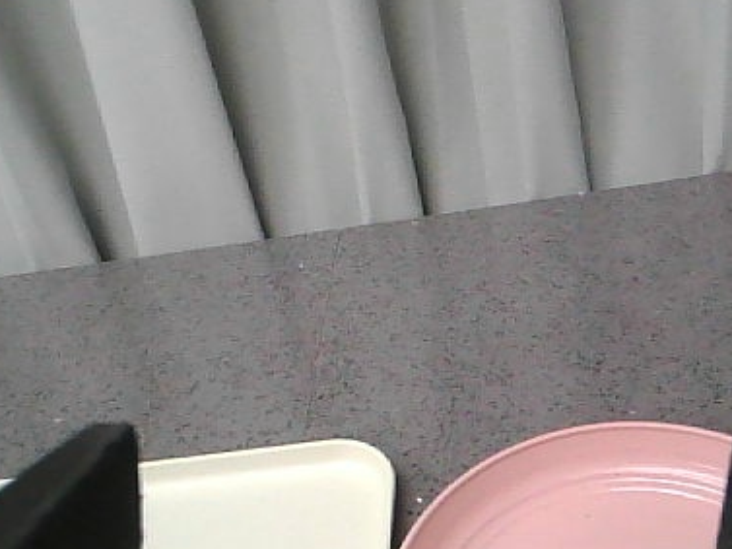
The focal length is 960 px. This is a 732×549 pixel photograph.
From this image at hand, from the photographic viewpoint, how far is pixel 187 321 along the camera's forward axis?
2.216 feet

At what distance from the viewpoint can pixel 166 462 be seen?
51.6 centimetres

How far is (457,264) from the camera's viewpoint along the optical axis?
2.200ft

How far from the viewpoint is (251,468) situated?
0.510 meters

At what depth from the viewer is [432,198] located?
29.53 inches

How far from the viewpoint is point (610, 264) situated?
2.069 ft

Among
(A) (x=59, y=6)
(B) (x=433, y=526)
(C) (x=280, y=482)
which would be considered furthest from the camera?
(A) (x=59, y=6)

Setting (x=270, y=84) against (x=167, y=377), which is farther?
(x=270, y=84)

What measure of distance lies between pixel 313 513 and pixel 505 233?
297mm

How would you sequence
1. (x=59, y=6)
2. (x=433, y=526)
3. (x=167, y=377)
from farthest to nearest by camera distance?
(x=59, y=6) → (x=167, y=377) → (x=433, y=526)

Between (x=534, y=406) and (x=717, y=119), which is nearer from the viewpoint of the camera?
(x=534, y=406)

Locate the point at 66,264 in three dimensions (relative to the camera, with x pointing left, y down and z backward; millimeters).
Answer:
(236, -8, -784)

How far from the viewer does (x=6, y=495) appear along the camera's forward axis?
0.099 meters

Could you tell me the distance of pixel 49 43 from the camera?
707 mm

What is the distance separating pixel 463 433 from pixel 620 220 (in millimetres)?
249

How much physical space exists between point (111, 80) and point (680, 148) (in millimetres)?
422

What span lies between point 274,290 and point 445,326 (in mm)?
145

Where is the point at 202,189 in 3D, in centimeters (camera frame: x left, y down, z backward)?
(12.4, -6.5, -74.1)

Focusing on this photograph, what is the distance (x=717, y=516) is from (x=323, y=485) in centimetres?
19.0

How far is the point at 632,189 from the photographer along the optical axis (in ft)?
2.365

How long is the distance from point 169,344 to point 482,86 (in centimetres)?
29.0

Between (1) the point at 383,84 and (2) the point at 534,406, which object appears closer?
(2) the point at 534,406

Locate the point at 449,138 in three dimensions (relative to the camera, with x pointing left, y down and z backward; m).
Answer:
(-0.063, -0.104, -0.731)
